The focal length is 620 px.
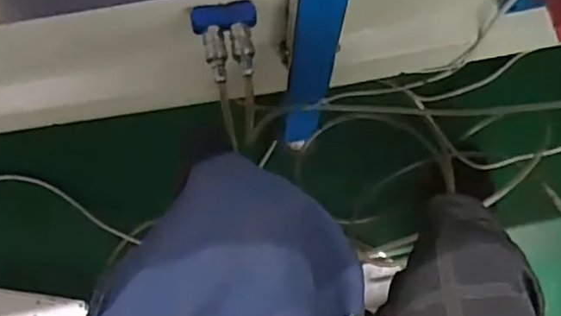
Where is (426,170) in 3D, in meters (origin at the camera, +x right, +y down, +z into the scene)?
(0.214, 0.019, 0.924)

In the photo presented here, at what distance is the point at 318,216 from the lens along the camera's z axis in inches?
19.13

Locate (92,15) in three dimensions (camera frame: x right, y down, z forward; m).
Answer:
(-0.211, -0.160, 0.693)

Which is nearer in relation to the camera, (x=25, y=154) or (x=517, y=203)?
(x=517, y=203)

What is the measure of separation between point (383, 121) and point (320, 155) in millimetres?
110

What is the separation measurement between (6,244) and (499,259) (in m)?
0.865

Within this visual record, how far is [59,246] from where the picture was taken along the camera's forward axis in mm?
1136

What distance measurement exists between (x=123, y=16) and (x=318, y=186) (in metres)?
0.414

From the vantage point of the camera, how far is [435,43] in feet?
2.647

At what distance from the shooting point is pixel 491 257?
48.3 centimetres

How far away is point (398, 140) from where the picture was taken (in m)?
0.940

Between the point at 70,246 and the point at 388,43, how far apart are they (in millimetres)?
705

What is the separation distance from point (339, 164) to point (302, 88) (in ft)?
0.660

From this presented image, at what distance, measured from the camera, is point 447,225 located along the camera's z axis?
53.1cm

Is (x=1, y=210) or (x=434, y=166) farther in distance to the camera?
(x=1, y=210)

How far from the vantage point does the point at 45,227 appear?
3.655ft

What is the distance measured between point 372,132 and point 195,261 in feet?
1.890

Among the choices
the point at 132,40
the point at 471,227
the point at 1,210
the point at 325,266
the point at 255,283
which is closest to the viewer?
the point at 255,283

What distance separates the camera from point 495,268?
1.556 ft

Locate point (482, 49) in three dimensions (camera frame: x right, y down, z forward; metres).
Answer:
(0.249, -0.134, 0.792)

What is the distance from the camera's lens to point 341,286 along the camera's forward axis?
47.7 cm

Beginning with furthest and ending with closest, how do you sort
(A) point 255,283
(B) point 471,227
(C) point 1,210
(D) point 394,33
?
(C) point 1,210, (D) point 394,33, (B) point 471,227, (A) point 255,283
